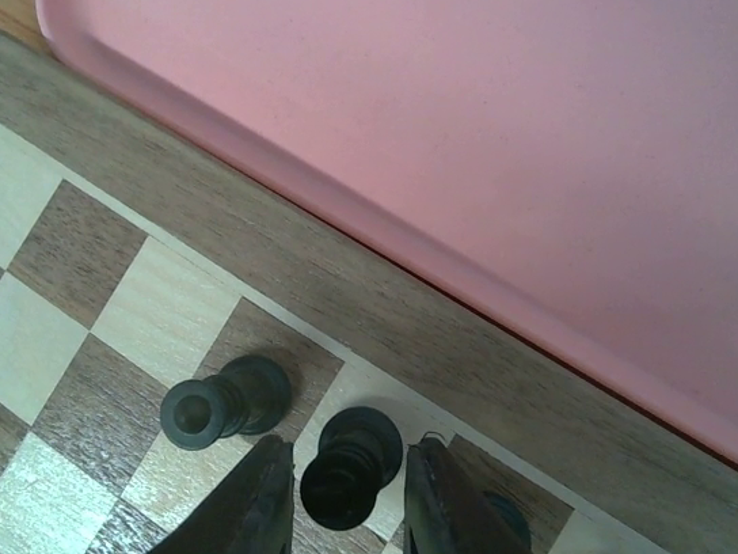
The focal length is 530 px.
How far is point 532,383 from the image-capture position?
124mm

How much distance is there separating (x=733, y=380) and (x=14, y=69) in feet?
0.70

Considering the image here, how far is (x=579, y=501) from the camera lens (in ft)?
0.39

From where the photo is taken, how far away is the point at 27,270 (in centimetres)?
13.9

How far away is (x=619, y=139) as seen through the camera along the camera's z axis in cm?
14.9

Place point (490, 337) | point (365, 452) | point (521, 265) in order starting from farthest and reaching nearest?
1. point (521, 265)
2. point (490, 337)
3. point (365, 452)

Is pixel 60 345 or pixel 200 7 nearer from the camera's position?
pixel 60 345

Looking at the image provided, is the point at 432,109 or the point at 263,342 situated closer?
the point at 263,342

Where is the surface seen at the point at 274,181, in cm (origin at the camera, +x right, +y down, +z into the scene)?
(-2.6, -2.7, 14.7)

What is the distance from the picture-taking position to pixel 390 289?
0.424ft

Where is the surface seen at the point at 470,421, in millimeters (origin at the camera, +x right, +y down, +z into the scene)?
(23, 34, 124)

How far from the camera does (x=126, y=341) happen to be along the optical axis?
0.440 feet

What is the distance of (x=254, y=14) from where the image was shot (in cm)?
16.4

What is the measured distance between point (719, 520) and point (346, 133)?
0.434 feet

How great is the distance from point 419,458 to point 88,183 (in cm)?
11.4

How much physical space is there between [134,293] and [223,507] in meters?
0.09

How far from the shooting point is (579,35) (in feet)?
0.50

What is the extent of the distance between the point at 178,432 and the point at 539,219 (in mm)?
107

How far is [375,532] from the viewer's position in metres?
0.12

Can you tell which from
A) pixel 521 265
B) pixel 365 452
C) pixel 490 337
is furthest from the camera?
pixel 521 265

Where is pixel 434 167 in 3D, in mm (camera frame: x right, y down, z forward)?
(19, -31, 153)

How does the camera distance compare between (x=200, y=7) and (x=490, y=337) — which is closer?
(x=490, y=337)

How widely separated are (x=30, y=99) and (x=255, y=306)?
3.49 inches
